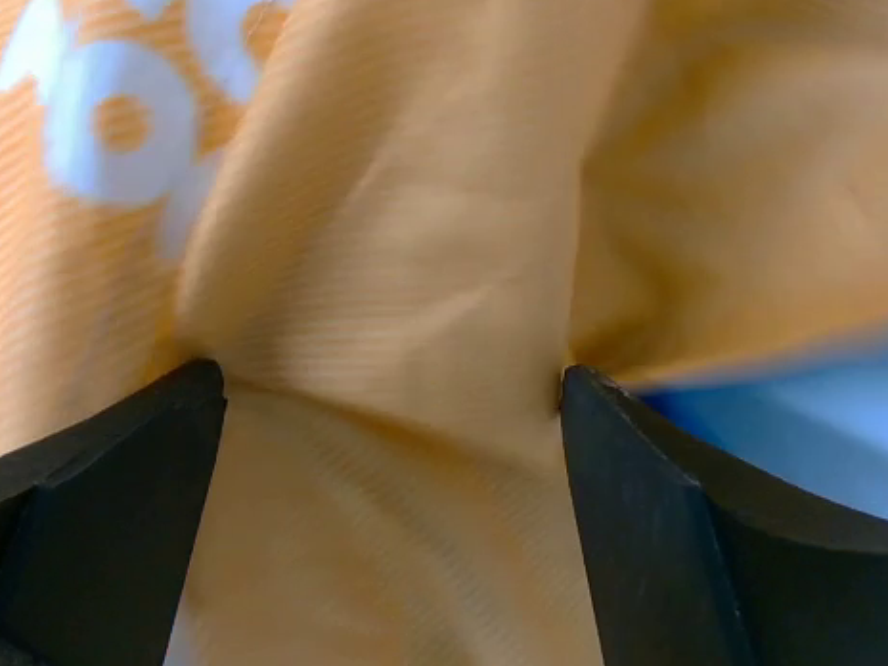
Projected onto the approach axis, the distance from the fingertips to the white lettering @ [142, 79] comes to 2 cm.
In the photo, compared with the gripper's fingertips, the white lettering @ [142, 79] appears higher.
